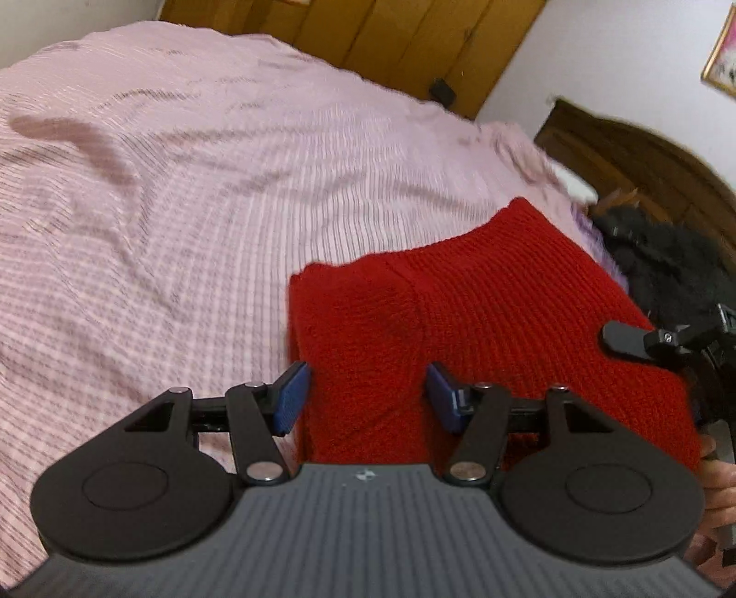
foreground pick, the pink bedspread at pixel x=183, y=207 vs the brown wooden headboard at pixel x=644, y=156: pink bedspread
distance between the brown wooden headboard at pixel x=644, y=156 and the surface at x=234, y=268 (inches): 67.1
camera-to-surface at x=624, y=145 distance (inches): 48.0
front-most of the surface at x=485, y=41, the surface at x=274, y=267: surface at x=274, y=267
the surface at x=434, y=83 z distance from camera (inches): 91.3
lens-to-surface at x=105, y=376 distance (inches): 5.6
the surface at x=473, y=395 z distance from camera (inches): 4.3
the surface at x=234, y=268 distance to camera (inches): 10.2
